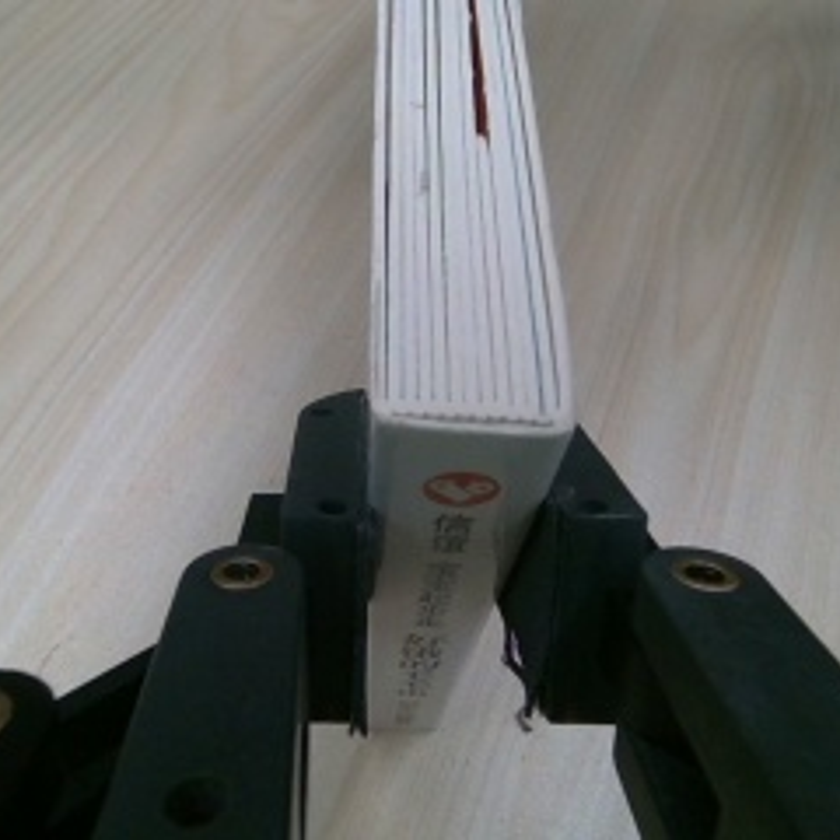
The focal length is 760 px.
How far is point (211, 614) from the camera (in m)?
0.068
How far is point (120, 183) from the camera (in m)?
0.261
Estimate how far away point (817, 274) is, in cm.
24.1
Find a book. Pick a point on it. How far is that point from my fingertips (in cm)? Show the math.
Where the fingertips would meet: at (432, 470), depth ≈ 11.4 cm
Book: at (467, 390), depth ≈ 7.3 cm
Forward = object depth - fingertip depth = 7.3 - 11.4 = -4.1 cm
Right of the fingertips ≈ 0.0 cm
Down from the fingertips ≈ -1.0 cm
Distance = sqrt(forward^2 + right^2 + down^2) = sqrt((-4.1)^2 + 0.0^2 + (-1.0)^2) = 4.2 cm
